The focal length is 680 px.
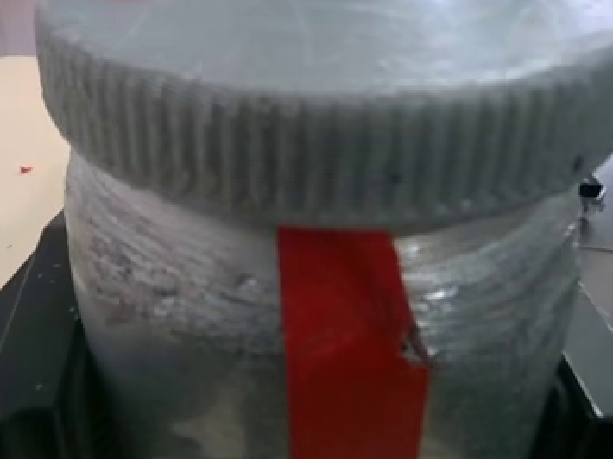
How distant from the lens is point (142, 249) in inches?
2.19

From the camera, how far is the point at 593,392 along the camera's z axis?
0.210 feet

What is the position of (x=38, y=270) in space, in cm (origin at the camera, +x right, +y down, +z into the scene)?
(-2.8, 0.4, 7.0)

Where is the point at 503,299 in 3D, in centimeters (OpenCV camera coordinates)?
(1.6, 0.6, 6.0)

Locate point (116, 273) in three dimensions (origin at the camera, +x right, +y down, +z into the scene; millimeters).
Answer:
(-16, 4, 57)

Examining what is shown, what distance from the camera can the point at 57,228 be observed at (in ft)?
0.25

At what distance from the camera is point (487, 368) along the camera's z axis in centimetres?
6.0

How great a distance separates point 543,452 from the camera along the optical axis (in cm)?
6.9

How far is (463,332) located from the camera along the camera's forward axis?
2.31 inches

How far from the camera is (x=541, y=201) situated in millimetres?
58

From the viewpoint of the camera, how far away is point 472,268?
0.06 metres

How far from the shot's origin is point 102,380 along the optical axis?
64 mm

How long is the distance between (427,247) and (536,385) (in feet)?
0.06
